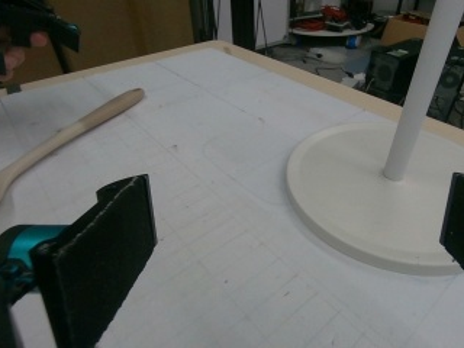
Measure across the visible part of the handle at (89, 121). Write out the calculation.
Real size ≈ 20.1 cm
Edges: (8, 173), (141, 90)
Size in pixels = √((141 - 8)² + (173 - 90)²) = 157 px
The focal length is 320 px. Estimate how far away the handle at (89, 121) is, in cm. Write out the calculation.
Distance = focal length × real size / size in pixels = 320 × 20.1 / 157 = 41.0 cm
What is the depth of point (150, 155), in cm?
35.2
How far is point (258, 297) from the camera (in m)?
0.213
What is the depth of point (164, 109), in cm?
44.5
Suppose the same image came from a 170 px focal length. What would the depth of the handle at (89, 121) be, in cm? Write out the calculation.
Distance = focal length × real size / size in pixels = 170 × 20.1 / 157 = 21.8 cm
